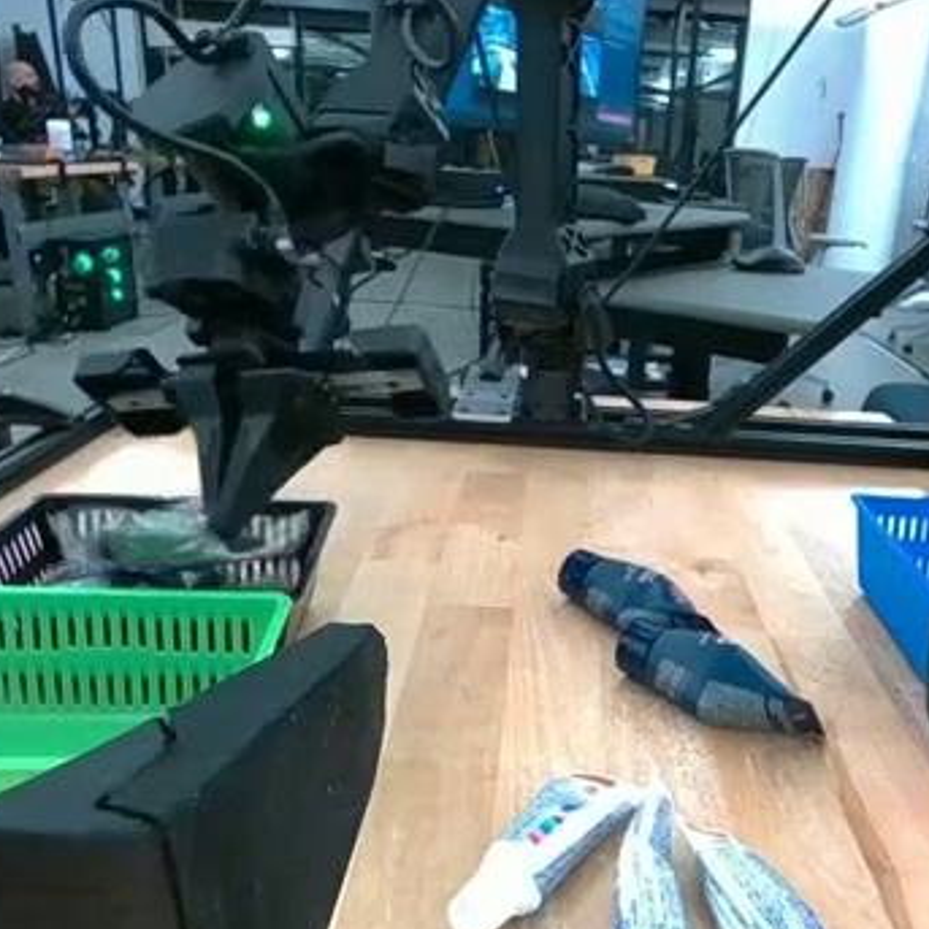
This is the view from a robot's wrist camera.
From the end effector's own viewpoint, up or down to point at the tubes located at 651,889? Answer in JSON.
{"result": "down"}
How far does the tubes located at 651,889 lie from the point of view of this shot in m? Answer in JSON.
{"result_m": 0.28}
